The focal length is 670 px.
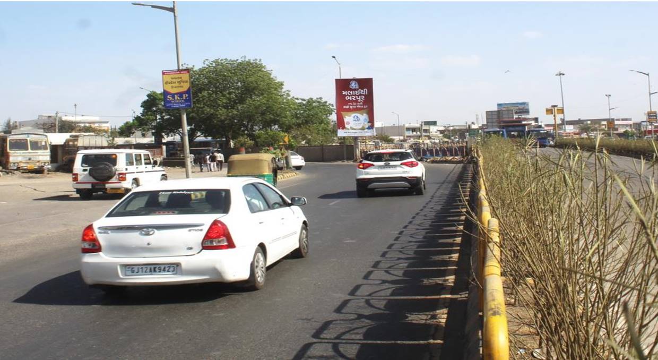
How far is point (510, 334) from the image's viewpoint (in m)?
3.78

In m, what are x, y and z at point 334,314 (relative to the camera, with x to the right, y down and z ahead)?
(0.05, 1.35, 6.73)

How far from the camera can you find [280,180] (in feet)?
122

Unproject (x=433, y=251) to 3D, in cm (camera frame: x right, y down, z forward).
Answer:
(160, 110, 1028)

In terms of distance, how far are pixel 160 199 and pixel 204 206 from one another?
60cm

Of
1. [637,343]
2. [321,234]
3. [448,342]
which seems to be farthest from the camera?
[321,234]

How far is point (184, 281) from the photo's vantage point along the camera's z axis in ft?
23.6

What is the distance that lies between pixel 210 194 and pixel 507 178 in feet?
11.5

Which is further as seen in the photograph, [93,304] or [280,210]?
[280,210]

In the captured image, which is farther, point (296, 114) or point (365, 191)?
point (296, 114)

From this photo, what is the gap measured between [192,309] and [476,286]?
9.98 feet

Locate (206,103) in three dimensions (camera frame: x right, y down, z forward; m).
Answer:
(-12.16, -7.57, 66.56)

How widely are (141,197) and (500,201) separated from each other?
13.9ft

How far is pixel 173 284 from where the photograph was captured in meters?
7.24

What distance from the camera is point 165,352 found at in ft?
18.3

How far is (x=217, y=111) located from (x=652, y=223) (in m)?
64.3

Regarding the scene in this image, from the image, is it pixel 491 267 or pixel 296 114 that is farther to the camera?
pixel 296 114

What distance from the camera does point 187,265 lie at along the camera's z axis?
716 cm

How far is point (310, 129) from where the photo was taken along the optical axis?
248 feet

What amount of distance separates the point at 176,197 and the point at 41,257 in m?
4.60

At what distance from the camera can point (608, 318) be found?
329cm

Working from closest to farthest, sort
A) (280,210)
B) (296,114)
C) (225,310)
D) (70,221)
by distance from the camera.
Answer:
(225,310) → (280,210) → (70,221) → (296,114)

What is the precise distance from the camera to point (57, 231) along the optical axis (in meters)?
15.7
